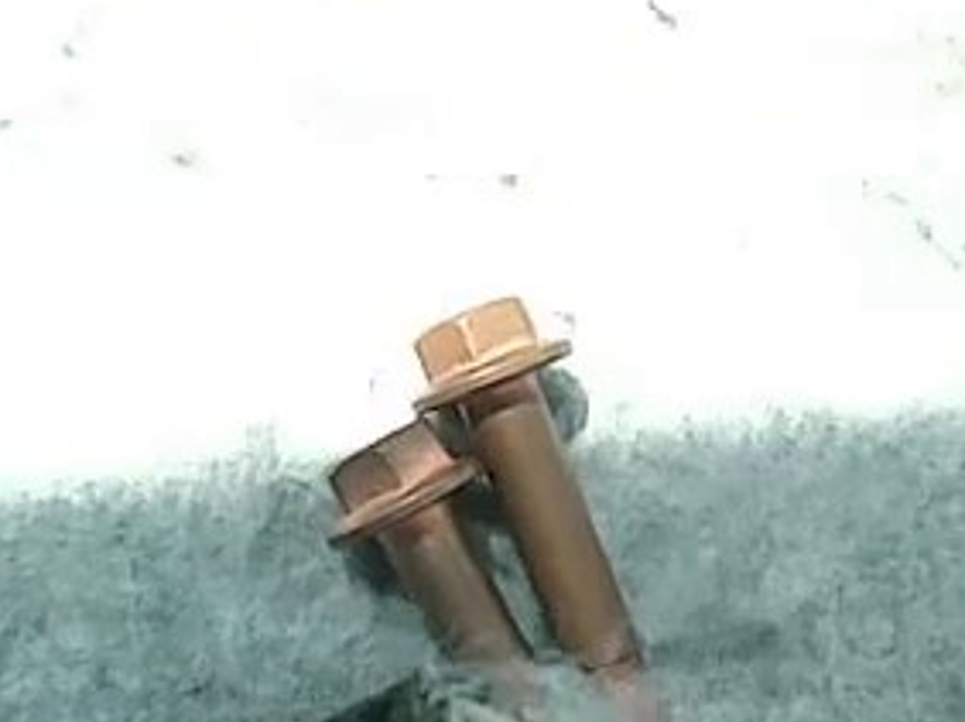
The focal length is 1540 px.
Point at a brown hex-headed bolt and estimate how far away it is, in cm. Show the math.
Pixel: (398, 484)
Endpoints: (352, 451), (504, 604)
Apparent size = √((504 - 352)² + (604 - 451)²) = 216 px
Physical size ≈ 2.6 cm
Depth = focal length × physical size / apparent size = 1540 × 2.6 / 216 = 18.5 cm
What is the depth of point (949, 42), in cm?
21.3
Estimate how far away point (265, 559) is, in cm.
18.9
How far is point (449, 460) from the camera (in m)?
0.183
